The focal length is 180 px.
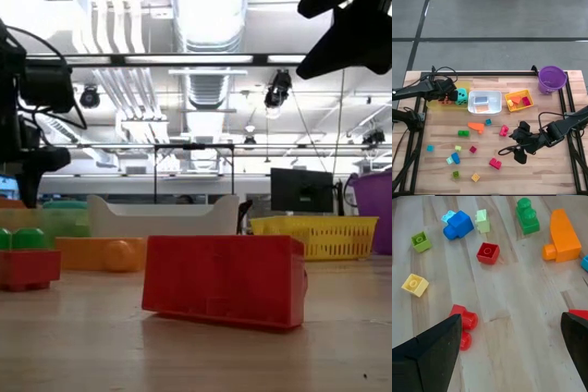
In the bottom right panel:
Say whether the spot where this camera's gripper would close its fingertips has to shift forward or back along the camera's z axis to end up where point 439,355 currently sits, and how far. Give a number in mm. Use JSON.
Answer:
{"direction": "back", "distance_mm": 34}

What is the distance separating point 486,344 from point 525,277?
0.423ft

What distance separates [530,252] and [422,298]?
0.704 feet

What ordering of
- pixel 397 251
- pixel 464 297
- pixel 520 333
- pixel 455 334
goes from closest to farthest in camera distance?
1. pixel 455 334
2. pixel 520 333
3. pixel 464 297
4. pixel 397 251

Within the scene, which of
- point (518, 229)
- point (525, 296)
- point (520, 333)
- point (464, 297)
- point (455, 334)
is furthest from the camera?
point (518, 229)

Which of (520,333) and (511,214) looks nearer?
(520,333)

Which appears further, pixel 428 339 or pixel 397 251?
pixel 397 251

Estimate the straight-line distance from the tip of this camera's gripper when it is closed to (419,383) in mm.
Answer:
63

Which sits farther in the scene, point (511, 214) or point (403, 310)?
point (511, 214)

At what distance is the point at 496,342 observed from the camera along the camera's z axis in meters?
0.267

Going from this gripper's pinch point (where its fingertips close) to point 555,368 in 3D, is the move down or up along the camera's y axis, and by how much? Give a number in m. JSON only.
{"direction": "down", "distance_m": 0.083}

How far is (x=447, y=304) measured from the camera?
1.029ft

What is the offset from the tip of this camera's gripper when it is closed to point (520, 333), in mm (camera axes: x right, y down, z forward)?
(30, 41, 156)

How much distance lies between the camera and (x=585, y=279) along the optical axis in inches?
10.96

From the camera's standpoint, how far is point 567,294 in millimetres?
275

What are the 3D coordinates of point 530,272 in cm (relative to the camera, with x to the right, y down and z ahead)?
(7.1, -3.7, 30.6)

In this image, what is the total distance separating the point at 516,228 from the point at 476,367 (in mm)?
269

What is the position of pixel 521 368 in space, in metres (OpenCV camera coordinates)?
(0.044, 0.104, 0.243)

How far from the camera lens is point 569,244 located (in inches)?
10.89

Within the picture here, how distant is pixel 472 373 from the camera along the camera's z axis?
25.6 cm

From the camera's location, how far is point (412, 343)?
0.069 meters

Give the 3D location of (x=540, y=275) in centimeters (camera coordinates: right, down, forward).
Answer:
(8.6, -3.2, 29.9)

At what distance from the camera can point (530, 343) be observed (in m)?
0.255

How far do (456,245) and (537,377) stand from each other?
0.284 meters

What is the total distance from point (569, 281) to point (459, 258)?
207 mm

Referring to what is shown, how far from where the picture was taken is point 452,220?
360 millimetres

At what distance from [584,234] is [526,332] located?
0.210 m
